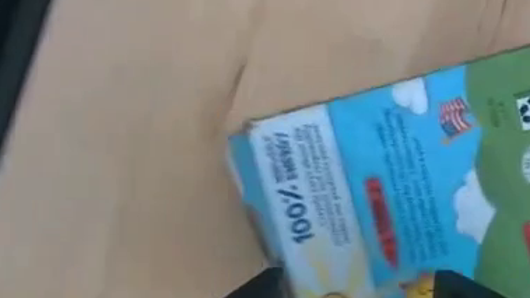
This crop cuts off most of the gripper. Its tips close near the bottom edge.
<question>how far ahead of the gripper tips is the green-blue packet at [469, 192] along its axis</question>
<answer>14 mm</answer>
